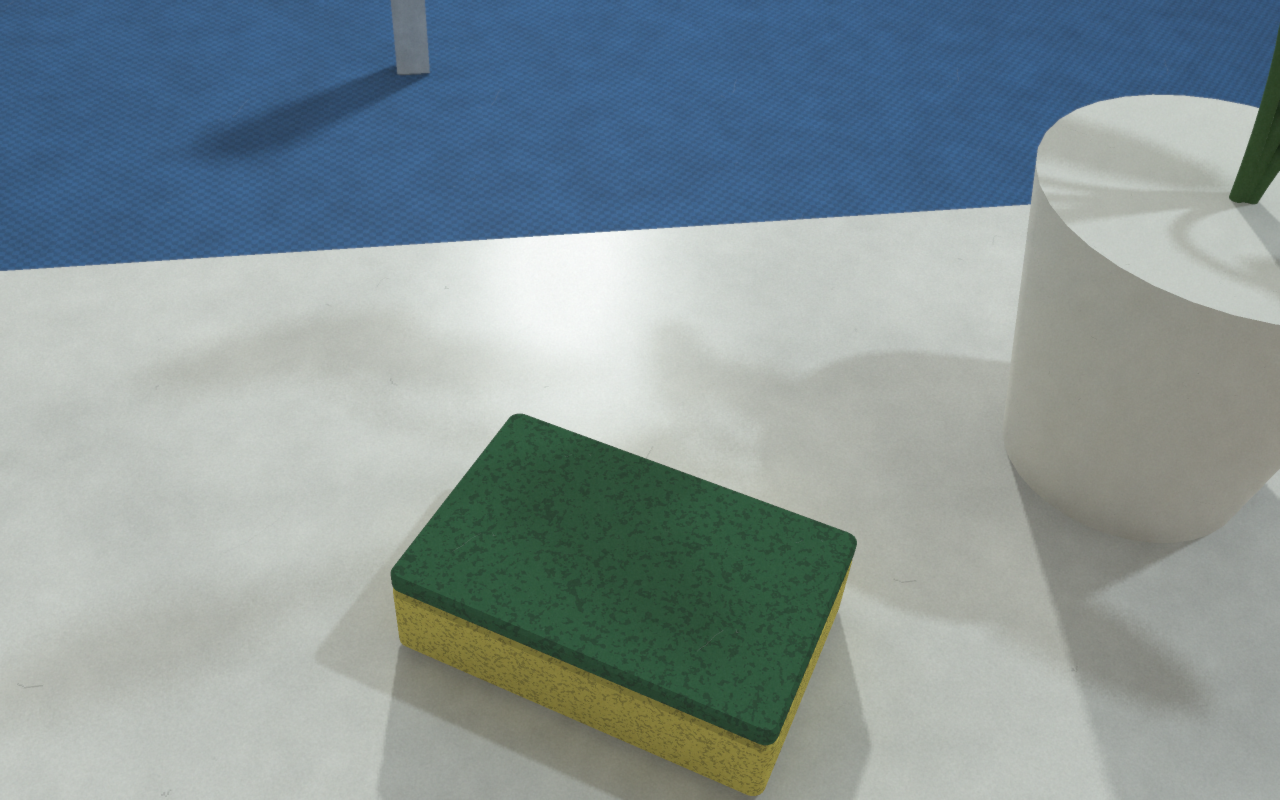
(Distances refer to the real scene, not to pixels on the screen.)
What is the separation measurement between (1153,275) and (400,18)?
5.349ft

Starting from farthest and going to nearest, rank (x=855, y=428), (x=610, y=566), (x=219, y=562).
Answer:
(x=855, y=428), (x=219, y=562), (x=610, y=566)

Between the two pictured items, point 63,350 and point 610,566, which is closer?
point 610,566

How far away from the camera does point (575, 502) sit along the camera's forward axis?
0.330 m

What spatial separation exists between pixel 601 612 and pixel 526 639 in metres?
0.020

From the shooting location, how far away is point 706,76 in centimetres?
188.6

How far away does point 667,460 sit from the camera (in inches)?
15.20

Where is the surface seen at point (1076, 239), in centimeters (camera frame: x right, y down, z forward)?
(11.4, -4.2, 31.5)

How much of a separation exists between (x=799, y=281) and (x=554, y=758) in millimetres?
218

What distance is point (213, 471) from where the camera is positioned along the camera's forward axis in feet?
1.221

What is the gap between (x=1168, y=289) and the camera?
0.983ft

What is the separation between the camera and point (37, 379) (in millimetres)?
397

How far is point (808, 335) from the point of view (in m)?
0.435

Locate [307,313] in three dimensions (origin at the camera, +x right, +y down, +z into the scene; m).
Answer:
(-0.118, -0.031, 0.428)

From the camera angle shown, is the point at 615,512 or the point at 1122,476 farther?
the point at 1122,476

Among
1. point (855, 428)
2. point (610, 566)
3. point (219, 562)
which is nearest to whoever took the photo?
point (610, 566)

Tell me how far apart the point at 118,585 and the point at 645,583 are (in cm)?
15.0

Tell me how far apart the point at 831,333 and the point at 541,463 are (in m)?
0.143

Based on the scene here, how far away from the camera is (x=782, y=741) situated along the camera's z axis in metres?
0.306

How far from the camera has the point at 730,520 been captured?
32.8 centimetres

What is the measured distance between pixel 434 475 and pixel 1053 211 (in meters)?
0.196

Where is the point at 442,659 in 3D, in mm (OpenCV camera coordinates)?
(-53, 69, 324)

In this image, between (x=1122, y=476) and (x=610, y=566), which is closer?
(x=610, y=566)
